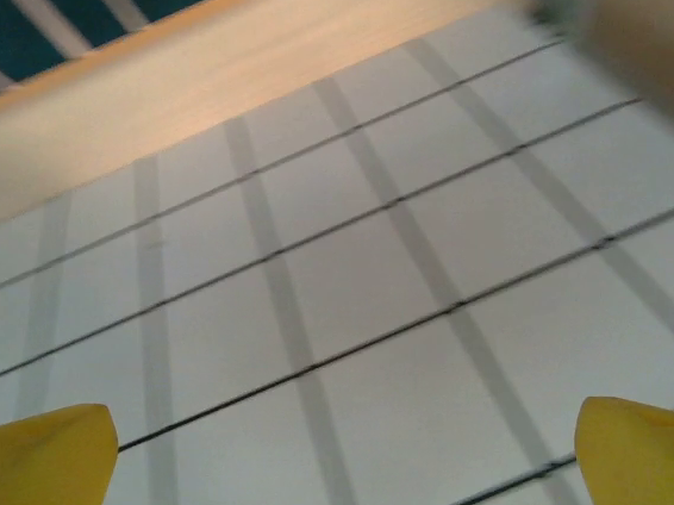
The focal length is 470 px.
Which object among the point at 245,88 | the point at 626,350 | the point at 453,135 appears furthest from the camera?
the point at 245,88

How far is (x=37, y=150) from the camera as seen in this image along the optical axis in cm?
45.0

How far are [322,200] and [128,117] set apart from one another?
0.737ft

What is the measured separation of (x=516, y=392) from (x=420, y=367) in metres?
0.053

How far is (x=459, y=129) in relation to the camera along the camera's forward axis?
38.7 cm

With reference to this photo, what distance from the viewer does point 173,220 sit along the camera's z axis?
16.34 inches

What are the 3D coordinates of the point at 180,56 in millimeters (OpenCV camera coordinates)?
(-144, -180, 429)

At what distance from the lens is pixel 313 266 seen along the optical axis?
343 mm

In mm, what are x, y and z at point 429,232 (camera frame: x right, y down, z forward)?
(65, -14, 333)

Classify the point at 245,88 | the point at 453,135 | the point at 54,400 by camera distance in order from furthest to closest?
1. the point at 245,88
2. the point at 453,135
3. the point at 54,400

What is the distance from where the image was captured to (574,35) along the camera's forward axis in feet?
1.398

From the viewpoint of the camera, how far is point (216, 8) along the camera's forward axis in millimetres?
410

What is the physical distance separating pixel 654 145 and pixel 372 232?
20.5 centimetres

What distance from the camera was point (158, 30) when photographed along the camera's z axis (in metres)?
0.408

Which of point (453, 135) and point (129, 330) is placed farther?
point (453, 135)

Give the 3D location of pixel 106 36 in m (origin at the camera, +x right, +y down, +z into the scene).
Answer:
(-0.199, -0.187, 0.401)

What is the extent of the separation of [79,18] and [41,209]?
0.660 feet

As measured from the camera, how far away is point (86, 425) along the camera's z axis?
0.278 ft

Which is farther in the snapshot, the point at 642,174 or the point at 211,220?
the point at 211,220

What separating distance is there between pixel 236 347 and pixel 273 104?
0.889 feet

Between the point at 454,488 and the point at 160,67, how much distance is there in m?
0.414

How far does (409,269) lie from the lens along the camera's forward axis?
0.319 metres

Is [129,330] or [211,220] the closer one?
[129,330]
